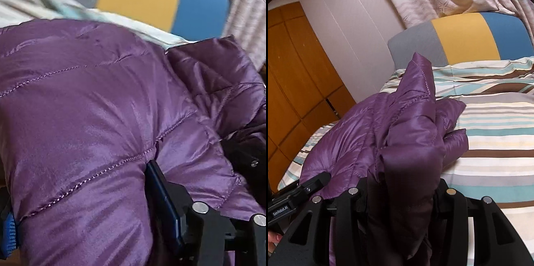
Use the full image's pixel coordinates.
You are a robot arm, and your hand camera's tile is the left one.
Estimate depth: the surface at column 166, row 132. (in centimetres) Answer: Depth: 14.1 centimetres.
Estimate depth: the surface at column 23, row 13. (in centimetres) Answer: Depth: 49.8 centimetres.
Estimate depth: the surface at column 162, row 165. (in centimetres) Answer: Depth: 12.5 centimetres.
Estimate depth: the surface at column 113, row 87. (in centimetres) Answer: Depth: 13.5 centimetres.
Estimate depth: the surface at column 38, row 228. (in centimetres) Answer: Depth: 7.6 centimetres.
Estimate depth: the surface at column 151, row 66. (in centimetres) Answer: Depth: 18.5 centimetres.
